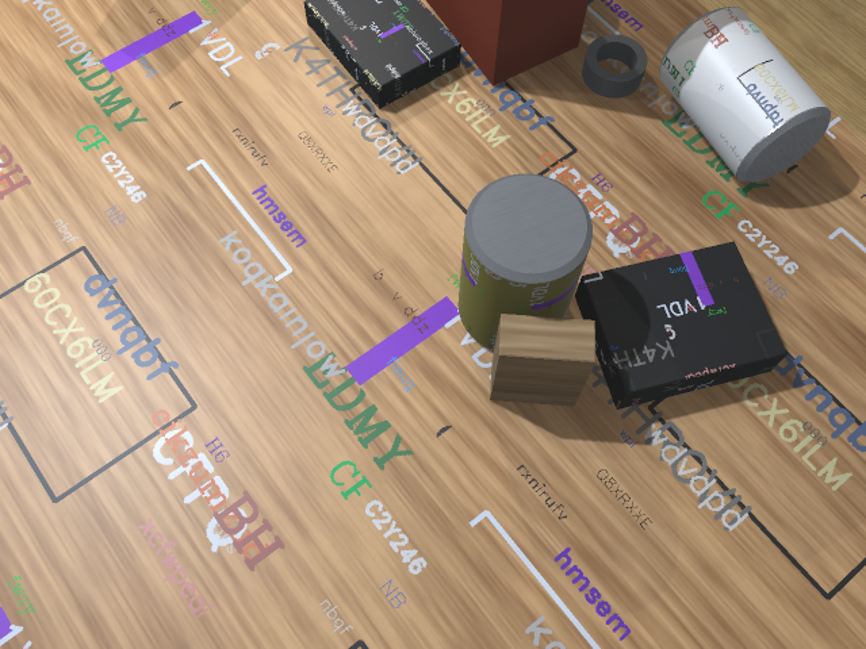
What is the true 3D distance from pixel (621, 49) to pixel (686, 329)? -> 0.254 metres.
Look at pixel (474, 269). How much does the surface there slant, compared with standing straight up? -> 0 deg.
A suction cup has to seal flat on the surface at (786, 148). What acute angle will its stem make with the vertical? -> 90 deg.
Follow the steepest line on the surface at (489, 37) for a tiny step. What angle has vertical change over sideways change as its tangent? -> 90 deg.
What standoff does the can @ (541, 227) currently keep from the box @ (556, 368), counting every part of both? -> 0.005 metres.
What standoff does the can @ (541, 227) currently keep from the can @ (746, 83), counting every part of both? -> 0.149 metres.
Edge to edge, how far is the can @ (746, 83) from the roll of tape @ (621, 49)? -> 0.012 metres.
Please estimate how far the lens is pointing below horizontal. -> 65 deg.
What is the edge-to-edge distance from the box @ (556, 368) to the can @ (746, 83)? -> 0.184 metres.
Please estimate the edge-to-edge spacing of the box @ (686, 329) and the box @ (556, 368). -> 0.017 metres.
